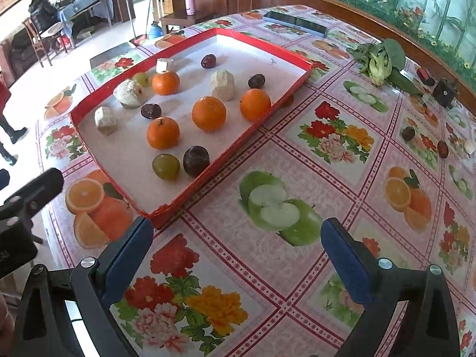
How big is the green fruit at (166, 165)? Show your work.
Actual size: about 2.4 cm
Edge pixels: (166, 153), (166, 180)
Size in pixels = 180 - 153 = 27 px
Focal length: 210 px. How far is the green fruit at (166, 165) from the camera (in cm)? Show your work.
Distance = focal length * actual size / size in pixels = 210 * 2.4 / 27 = 18.7 cm
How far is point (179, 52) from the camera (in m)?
0.305
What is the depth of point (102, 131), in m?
0.209
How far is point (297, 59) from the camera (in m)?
0.279
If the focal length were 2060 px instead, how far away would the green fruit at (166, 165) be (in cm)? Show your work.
Distance = focal length * actual size / size in pixels = 2060 * 2.4 / 27 = 183.1 cm
